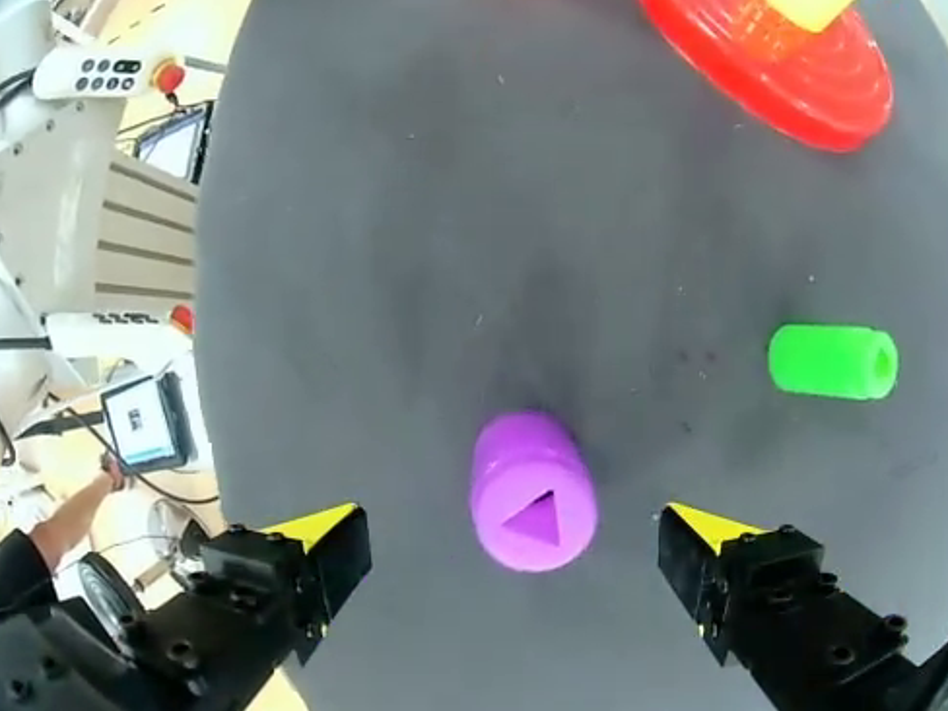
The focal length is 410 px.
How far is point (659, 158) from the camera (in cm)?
14.3
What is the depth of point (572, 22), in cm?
13.5
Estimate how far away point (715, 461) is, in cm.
15.4
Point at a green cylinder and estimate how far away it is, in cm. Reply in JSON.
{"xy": [849, 362], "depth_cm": 10.5}
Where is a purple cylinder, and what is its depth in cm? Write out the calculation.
Location: (535, 498)
Edges: (471, 491), (593, 491)
Apparent size = 593 − 471 = 122 px
Real size ≈ 2.9 cm
Depth = focal length × real size ÷ apparent size = 410 × 2.9 ÷ 122 = 9.7 cm
